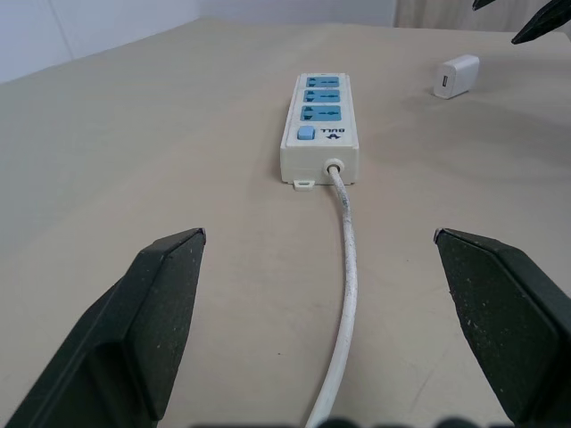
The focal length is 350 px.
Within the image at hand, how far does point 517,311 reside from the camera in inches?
2.64

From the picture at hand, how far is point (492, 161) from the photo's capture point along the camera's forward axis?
28.3 cm

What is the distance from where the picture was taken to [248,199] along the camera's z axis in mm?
261

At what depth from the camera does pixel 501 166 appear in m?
0.28

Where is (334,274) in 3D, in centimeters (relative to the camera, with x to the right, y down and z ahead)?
(2.7, 3.3, 19.7)

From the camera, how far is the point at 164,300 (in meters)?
0.07

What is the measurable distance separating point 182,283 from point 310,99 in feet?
0.83

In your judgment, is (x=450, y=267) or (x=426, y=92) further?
(x=426, y=92)

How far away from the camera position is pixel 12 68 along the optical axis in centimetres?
53.4

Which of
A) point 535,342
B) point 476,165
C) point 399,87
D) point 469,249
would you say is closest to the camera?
point 535,342

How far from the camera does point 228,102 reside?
0.41 m

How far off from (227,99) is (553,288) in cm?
40.8

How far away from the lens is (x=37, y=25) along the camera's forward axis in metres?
0.55

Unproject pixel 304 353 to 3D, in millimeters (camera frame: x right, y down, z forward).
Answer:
(9, 64, 161)

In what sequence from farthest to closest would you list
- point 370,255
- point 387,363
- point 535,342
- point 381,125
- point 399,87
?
1. point 399,87
2. point 381,125
3. point 370,255
4. point 387,363
5. point 535,342

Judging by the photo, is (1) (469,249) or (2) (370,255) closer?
(1) (469,249)

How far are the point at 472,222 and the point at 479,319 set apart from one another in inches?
6.50

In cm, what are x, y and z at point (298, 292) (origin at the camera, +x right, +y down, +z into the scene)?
(0.7, 4.1, 19.0)

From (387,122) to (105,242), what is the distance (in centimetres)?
27.2

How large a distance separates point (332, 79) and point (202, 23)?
0.64m

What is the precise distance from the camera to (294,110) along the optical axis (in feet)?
0.95

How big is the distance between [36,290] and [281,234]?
14.9cm
